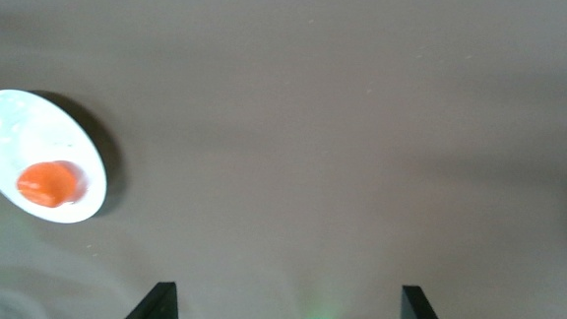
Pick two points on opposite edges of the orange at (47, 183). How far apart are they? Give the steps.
True size ≈ 6.8 cm
Edges: (47, 162), (47, 207)
Apparent size = 207 - 162 = 45 px
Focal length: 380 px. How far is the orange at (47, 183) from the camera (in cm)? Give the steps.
Distance from the camera = focal length * true size / apparent size = 380 * 6.8 / 45 = 57.4 cm
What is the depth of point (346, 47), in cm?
45.1
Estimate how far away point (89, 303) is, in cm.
76.3
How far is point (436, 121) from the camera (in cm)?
46.7
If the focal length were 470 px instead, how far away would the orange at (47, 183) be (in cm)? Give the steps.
Distance from the camera = focal length * true size / apparent size = 470 * 6.8 / 45 = 71.0 cm
